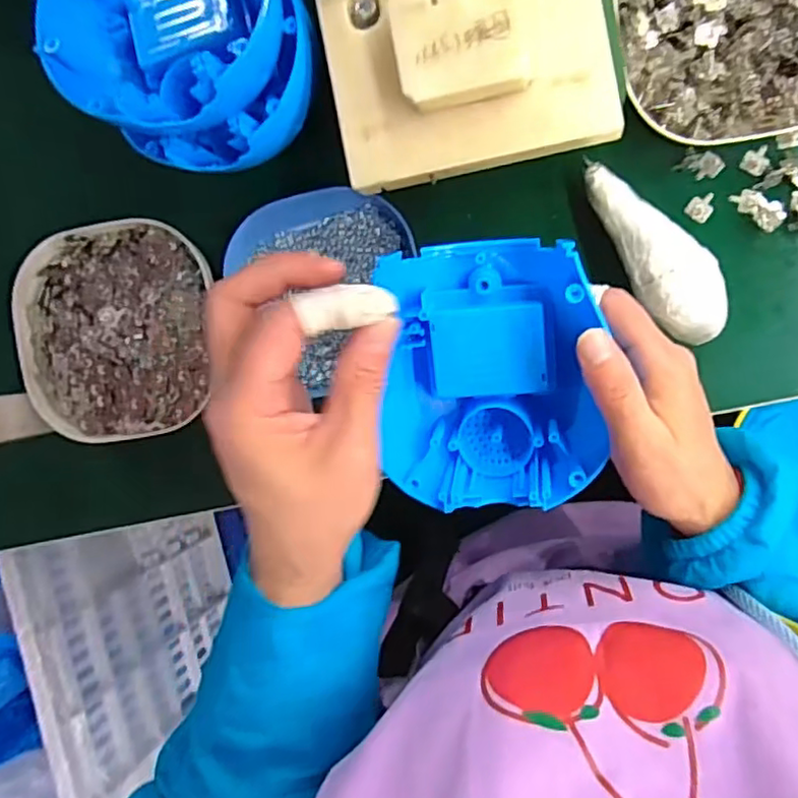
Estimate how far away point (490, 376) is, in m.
0.308
